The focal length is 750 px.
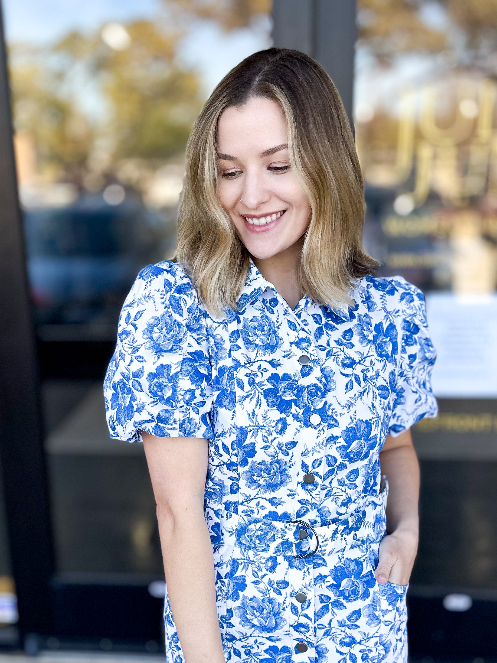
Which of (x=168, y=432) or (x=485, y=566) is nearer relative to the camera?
(x=168, y=432)

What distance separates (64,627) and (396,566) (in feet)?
5.60

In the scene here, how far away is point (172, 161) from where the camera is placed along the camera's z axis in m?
8.15

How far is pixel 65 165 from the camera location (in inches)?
316

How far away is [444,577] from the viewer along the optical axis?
270 cm

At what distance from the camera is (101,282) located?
680cm

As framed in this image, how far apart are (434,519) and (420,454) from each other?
0.35 metres

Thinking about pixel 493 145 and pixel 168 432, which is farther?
pixel 493 145

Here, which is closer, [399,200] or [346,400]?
[346,400]

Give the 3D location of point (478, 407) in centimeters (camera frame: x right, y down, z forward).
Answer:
(79, 27, 261)

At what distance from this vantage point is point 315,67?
3.77ft

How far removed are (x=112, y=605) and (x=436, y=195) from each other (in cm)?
186

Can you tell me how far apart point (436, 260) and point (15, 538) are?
1.77 metres

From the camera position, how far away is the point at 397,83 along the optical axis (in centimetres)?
363

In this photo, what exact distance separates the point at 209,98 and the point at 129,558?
2.28 metres

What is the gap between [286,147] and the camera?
1.10 meters

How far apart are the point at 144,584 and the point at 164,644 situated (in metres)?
0.33

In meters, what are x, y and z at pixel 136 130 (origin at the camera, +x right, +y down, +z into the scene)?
(-1.17, -2.08, 8.05)

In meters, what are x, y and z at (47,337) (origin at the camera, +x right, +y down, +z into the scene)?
(-1.50, 0.04, 5.57)

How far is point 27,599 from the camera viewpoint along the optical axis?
8.25ft

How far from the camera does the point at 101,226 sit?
7.54m

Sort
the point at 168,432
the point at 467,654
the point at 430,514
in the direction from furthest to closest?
1. the point at 430,514
2. the point at 467,654
3. the point at 168,432

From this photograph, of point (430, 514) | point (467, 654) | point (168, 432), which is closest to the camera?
point (168, 432)
